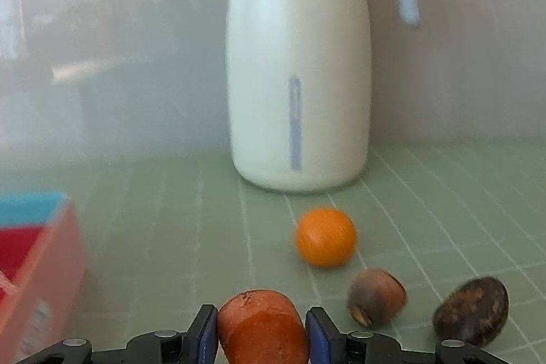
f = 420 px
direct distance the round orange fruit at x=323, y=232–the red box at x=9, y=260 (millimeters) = 221
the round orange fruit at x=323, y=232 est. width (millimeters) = 38
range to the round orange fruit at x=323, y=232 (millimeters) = 249
